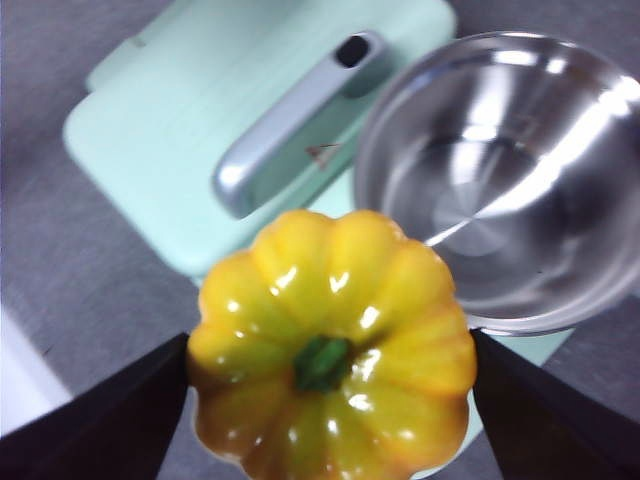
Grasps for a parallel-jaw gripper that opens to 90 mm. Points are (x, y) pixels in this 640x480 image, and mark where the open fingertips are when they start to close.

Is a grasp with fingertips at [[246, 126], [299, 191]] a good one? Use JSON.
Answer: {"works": true}

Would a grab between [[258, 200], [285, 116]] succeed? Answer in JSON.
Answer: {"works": false, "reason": "too_narrow"}

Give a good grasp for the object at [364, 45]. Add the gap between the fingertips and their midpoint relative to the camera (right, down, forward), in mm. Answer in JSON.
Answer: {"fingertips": [[296, 78], [328, 167]], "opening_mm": 67, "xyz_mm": [-10, -75, 288]}

